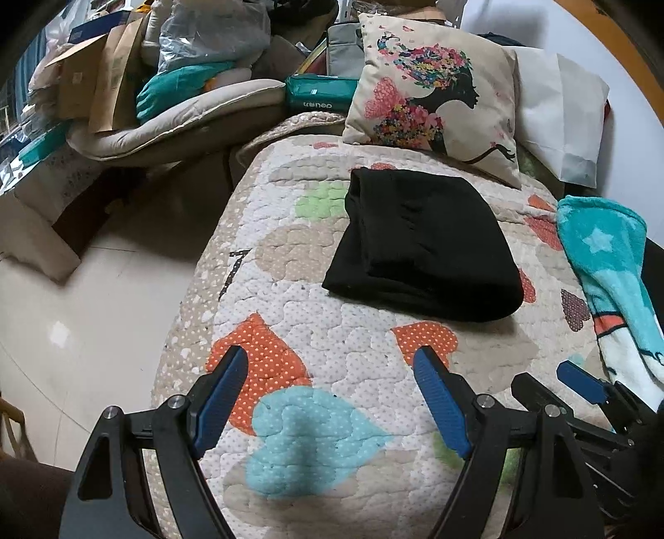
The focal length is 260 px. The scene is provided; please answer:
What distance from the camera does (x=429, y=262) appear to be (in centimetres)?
19.2

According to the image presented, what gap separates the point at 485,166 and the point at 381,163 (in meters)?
0.219

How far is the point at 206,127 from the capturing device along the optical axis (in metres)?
0.400

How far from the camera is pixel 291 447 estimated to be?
14.5 centimetres

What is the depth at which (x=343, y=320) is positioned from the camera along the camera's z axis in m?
0.210

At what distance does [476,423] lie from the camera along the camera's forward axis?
6.4 centimetres

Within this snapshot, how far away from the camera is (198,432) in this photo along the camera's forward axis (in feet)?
0.204

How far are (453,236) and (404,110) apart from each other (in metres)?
0.310

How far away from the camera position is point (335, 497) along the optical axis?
0.406 ft

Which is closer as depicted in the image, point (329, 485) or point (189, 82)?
point (329, 485)

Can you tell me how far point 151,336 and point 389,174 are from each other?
2.162 ft

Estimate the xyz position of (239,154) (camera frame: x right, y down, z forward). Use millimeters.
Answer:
(-191, -262, 463)

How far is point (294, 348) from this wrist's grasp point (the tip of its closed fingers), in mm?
70

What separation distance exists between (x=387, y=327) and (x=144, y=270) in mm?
783

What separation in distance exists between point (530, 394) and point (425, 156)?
435mm

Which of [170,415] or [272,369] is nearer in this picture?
[170,415]

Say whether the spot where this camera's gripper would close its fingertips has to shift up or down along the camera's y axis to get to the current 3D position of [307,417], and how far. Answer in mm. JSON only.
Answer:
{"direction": "down", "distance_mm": 61}

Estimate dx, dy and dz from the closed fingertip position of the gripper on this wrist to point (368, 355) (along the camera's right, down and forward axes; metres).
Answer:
(0.029, 0.025, 0.062)

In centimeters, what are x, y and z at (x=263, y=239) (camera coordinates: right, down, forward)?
(-7.2, -4.3, 26.5)

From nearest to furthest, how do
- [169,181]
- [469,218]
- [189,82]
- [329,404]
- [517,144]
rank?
[329,404] < [469,218] < [189,82] < [517,144] < [169,181]

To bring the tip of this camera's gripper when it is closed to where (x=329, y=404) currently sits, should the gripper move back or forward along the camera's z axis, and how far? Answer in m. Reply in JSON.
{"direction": "forward", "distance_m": 0.036}

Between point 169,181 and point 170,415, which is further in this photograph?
point 169,181

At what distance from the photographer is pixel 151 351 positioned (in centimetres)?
51.3

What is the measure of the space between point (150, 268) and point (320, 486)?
0.795 m

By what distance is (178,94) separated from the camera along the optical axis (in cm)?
37.7

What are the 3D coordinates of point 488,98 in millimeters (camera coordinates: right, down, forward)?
(310, -357, 335)

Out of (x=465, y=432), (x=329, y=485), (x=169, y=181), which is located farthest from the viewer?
(x=169, y=181)
